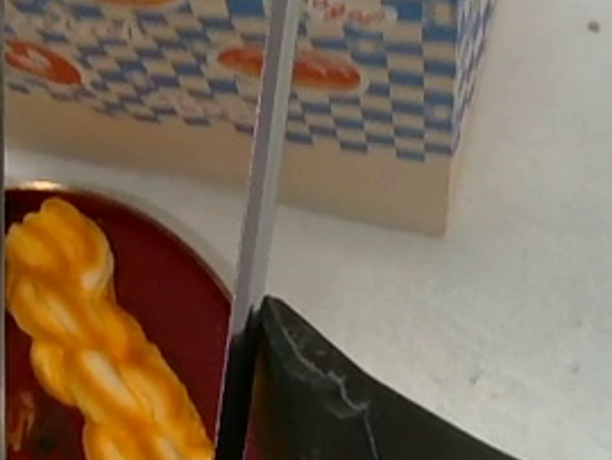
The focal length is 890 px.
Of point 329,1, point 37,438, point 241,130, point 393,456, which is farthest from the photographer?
point 37,438

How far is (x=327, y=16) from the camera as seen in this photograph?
10.89 inches

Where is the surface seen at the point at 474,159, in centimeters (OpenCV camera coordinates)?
(8.7, -3.7, 49.3)

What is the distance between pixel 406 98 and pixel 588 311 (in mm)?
192

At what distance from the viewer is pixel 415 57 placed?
29.4 cm

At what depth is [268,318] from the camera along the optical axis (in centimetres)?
13.5

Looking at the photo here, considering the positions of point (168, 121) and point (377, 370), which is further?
point (377, 370)

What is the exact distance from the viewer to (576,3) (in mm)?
507

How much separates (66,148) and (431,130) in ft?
0.748

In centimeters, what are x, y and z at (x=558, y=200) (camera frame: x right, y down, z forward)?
(12.6, -1.5, 48.1)

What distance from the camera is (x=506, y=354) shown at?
46.5cm

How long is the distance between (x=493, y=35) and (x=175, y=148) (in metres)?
0.190

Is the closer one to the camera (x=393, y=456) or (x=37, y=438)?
(x=393, y=456)

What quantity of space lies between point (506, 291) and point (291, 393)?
0.376 m

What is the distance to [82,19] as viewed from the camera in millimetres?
307

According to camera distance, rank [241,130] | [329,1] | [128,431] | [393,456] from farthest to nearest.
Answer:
[128,431]
[241,130]
[329,1]
[393,456]

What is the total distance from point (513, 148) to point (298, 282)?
133 millimetres

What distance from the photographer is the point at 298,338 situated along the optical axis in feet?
0.407

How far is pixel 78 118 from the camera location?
429 mm

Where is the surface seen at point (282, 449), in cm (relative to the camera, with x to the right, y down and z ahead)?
(-0.3, 2.9, 11.8)

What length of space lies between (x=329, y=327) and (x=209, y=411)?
0.077m

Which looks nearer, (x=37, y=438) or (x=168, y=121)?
(x=168, y=121)

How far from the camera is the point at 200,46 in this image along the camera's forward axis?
31.4 centimetres
